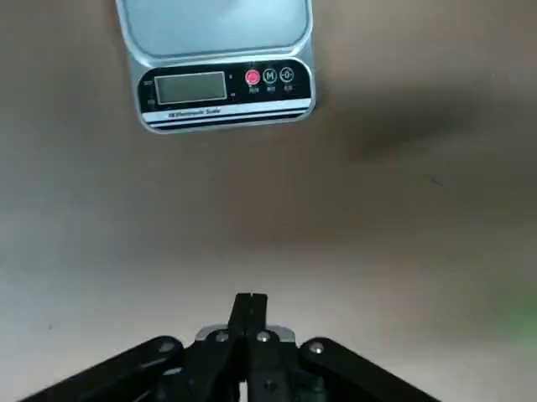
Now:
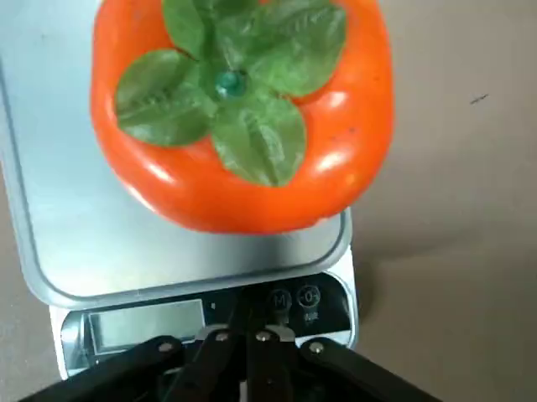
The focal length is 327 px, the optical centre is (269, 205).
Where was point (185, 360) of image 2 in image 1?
on the gripper
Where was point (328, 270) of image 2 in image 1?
[298, 57]
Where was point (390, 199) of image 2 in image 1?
[337, 26]
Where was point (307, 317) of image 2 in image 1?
[286, 88]
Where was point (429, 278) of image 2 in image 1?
[359, 80]
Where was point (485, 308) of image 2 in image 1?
[392, 102]
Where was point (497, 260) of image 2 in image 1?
[401, 72]
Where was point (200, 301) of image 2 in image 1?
[222, 73]
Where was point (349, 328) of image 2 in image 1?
[310, 96]
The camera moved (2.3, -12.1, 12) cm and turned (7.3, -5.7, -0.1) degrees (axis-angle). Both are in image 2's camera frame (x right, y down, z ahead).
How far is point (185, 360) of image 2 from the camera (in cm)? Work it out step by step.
Same point in image 1: it moves with the camera, so can't triangulate
Depth ~ 10.1 cm
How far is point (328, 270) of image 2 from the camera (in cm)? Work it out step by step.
Same point in image 1: (298, 57)
Lens distortion: small
Without the rotation = (298, 57) rotated by (-7.3, 5.7, 0.1) degrees = (329, 103)
Parallax in y = 103 - 270 = -167 px
Pixels from centre = 103 - 205 = -102 px
Depth = (focal length * move down - pixels from centre * move ahead) / parallax = (327 * (-12.1) - (-102) * 12) / (-167) = (-3956.7 - (-1224)) / (-167) = -2732.7 / (-167) = 16.4 cm
